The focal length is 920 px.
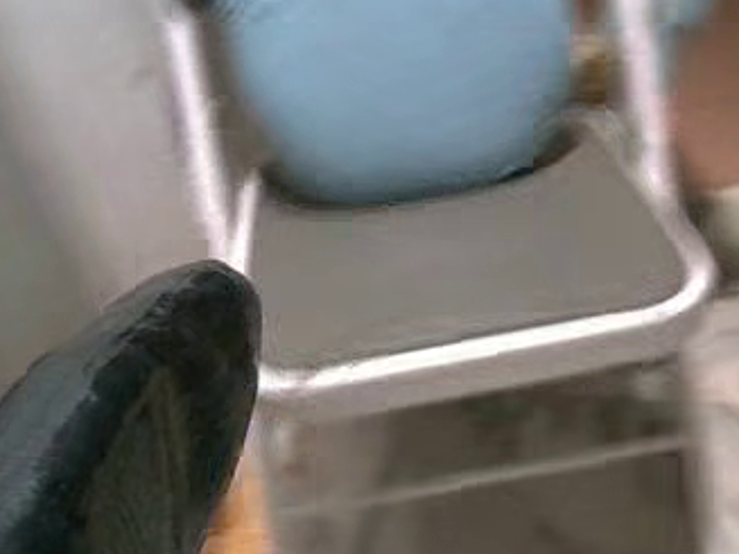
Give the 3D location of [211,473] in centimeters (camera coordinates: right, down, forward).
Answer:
(-1.5, 1.9, 9.2)

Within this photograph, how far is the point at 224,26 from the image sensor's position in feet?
2.702

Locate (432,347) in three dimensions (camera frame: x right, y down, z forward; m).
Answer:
(0.048, 0.053, 0.683)

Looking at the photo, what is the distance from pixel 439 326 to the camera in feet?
2.286

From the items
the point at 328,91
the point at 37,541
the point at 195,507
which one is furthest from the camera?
the point at 328,91

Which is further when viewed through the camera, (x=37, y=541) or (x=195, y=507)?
(x=195, y=507)

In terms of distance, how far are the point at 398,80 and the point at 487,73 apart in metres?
0.079

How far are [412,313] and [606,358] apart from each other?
155 mm

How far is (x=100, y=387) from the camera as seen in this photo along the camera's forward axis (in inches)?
2.84

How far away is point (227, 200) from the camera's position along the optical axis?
0.882 metres

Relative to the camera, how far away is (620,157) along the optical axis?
85.3 centimetres

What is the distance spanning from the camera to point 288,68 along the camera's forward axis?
0.809 meters

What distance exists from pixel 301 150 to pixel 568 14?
272 mm

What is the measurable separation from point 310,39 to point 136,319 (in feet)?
2.460

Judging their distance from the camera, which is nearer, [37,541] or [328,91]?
[37,541]

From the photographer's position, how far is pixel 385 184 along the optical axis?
2.755 ft

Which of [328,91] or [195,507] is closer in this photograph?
[195,507]

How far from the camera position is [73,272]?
3.429 ft

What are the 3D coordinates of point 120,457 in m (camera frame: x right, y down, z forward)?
(-0.019, 0.014, 0.071)

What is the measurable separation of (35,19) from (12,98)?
0.087 metres

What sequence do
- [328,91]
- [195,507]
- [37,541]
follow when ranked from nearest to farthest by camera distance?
[37,541] → [195,507] → [328,91]

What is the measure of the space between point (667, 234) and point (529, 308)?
145mm

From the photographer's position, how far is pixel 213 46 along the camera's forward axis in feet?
2.818
